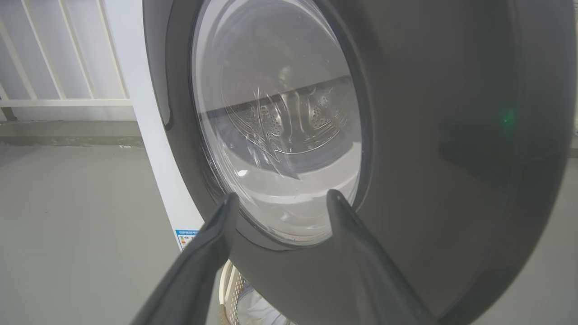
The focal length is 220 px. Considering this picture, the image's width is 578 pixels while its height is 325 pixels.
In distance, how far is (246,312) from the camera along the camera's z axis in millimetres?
445

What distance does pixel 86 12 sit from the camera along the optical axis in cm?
90.1

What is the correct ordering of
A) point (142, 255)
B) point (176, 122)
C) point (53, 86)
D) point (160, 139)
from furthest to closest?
point (53, 86) > point (142, 255) > point (160, 139) > point (176, 122)

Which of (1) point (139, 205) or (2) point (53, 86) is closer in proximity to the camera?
(1) point (139, 205)

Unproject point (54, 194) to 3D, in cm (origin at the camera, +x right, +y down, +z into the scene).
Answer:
(-86.9, 14.3, 80.1)

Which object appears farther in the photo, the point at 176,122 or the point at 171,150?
the point at 171,150

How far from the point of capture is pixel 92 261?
1.936 feet

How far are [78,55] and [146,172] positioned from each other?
62.3cm

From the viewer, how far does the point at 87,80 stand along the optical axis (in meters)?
1.04

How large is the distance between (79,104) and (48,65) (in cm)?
20.4

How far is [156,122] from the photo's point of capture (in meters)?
0.43

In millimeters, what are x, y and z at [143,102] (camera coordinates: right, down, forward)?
(-260, -98, 400)

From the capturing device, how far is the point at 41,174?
90.1 cm

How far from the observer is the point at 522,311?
0.50 m

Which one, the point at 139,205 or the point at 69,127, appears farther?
the point at 69,127

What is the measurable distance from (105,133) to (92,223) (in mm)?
620

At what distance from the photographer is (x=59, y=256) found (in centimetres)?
59.2

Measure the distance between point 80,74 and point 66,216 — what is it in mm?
701

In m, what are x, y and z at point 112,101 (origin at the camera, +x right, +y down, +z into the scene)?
(-0.883, -0.275, 1.108)

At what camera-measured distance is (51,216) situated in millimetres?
712

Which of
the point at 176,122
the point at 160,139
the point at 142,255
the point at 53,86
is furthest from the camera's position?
the point at 53,86

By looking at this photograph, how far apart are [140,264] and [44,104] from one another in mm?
1087

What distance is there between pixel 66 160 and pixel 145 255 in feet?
2.58
